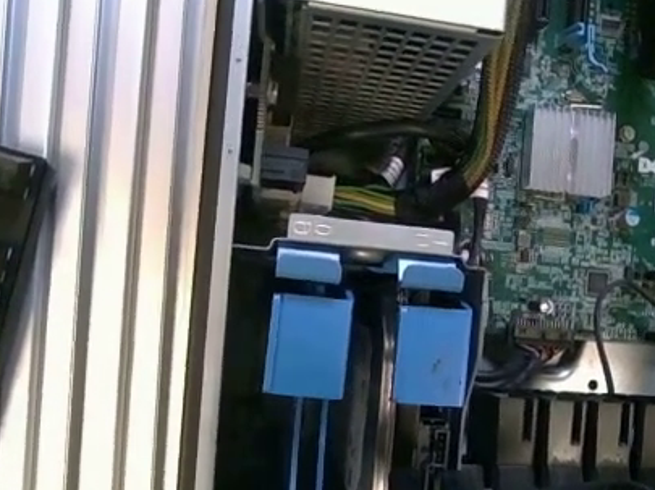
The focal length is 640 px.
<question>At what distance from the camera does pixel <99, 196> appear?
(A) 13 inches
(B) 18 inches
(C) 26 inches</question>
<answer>(A)</answer>
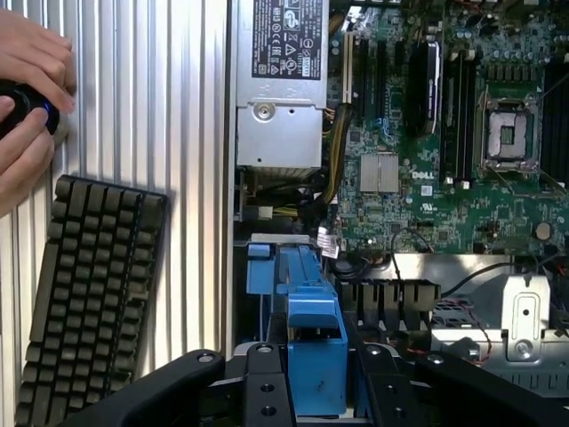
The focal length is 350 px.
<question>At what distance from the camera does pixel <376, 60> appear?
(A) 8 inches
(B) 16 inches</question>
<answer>(B)</answer>
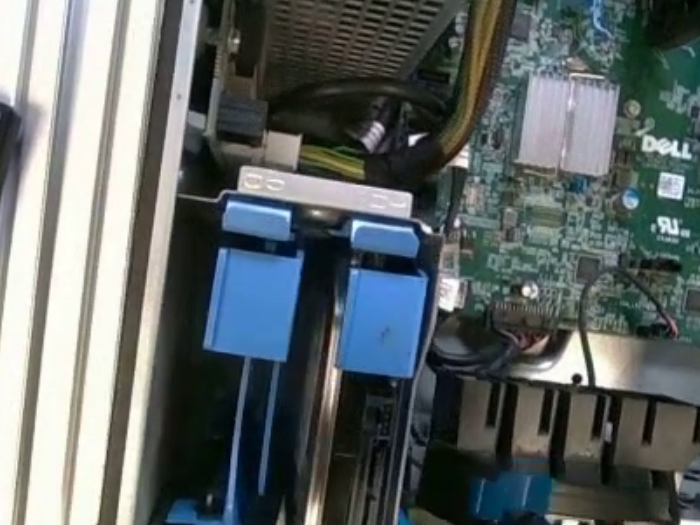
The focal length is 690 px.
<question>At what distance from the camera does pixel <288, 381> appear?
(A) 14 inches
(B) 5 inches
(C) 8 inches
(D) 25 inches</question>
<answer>(C)</answer>
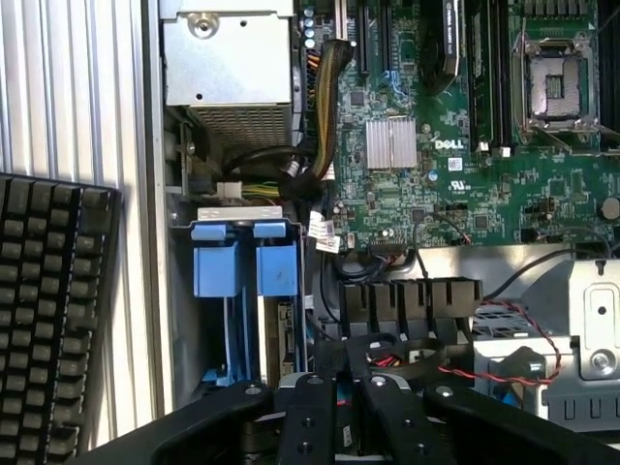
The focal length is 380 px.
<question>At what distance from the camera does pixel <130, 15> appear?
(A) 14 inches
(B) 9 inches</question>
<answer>(A)</answer>
